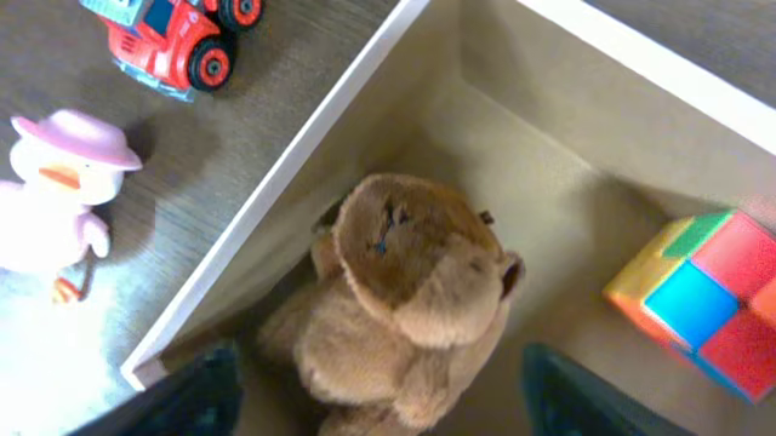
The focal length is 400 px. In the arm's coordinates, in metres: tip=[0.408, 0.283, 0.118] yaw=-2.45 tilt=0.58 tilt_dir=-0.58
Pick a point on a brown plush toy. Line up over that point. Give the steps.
Brown plush toy: pixel (386, 333)
Spot straight below the gripper: (406, 333)
Offset right in the image ≈ -0.009 m
Offset up in the image ≈ -0.002 m
Image right, in the arm's axes = (cos(yaw), sin(yaw)) = (cos(-2.45), sin(-2.45)) = (-0.770, -0.638)
Image up, in the arm's axes = (-sin(yaw), cos(yaw)) = (0.638, -0.770)
Move = offset right × image right + offset up × image up = -0.009 × (-0.770, -0.638) + (-0.002) × (0.638, -0.770) = (0.006, 0.007) m
Target = tip + move = (0.408, 0.283) + (0.006, 0.007) = (0.414, 0.290) m
Distance to move = √(0.006² + 0.007²) = 0.009 m
Lined up before the move (within 0.02 m)? 0.009 < 0.02, so yes
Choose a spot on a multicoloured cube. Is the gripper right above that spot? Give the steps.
Multicoloured cube: pixel (694, 290)
Spot straight below the gripper: (406, 333)
Offset right in the image ≈ 0.104 m
Offset up in the image ≈ 0.015 m
Image right, in the arm's axes = (cos(yaw), sin(yaw)) = (cos(-2.45), sin(-2.45)) = (-0.770, -0.638)
Image up, in the arm's axes = (-sin(yaw), cos(yaw)) = (0.638, -0.770)
Move = offset right × image right + offset up × image up = 0.104 × (-0.770, -0.638) + 0.015 × (0.638, -0.770) = (-0.071, -0.078) m
Target = tip + move = (0.408, 0.283) + (-0.071, -0.078) = (0.337, 0.205) m
Distance to move = √((-0.071)² + (-0.078)²) = 0.105 m
Lined up (within 0.02 m)? 0.105 ≥ 0.02, so no
